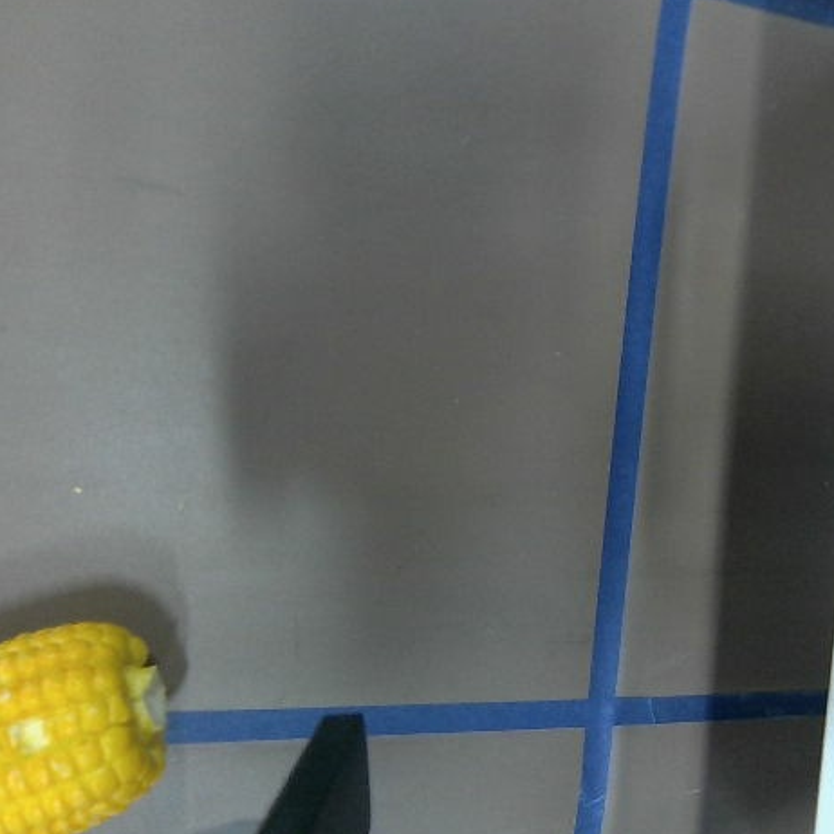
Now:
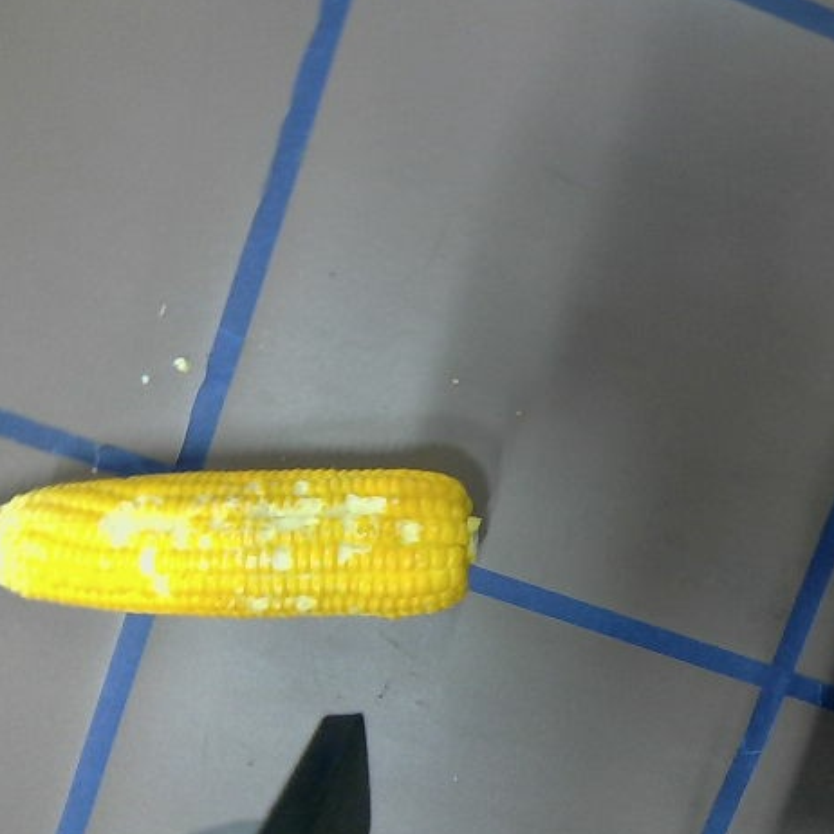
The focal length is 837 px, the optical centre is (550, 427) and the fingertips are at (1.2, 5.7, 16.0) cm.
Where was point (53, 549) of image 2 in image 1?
out of view
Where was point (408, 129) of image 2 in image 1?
out of view
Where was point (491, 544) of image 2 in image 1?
[200, 679]
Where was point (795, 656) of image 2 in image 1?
[612, 679]
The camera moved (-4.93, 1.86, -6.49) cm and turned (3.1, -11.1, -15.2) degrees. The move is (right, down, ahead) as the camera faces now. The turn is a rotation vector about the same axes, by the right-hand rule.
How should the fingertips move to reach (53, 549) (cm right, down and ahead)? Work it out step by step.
Match in image 1: out of view, so can't triangulate
Depth by eye ≈ 26.9 cm
Right of the camera = (x − centre x) × depth / focal length = (53 − 550) × 26.9 / 837 = -16.0 cm
Down from the camera = (y − centre y) × depth / focal length = (549 − 427) × 26.9 / 837 = 3.9 cm
From the fingertips = (right, down, depth) − fingertips = (-16.0, 3.9, 26.9) − (1.2, 5.7, 16.0) = (-17.2, -1.8, 10.9) cm
Would closing now pinch that exact spot? no
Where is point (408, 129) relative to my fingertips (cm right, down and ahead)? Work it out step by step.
Match in image 1: out of view, so can't triangulate
Depth by eye ≈ 30.0 cm
Right of the camera = (x − centre x) × depth / focal length = (408 − 550) × 30.0 / 837 = -5.1 cm
Down from the camera = (y − centre y) × depth / focal length = (129 − 427) × 30.0 / 837 = -10.7 cm
From the fingertips = (right, down, depth) − fingertips = (-5.1, -10.7, 30.0) − (1.2, 5.7, 16.0) = (-6.3, -16.4, 14.0) cm
Would closing now pinch that exact spot? no
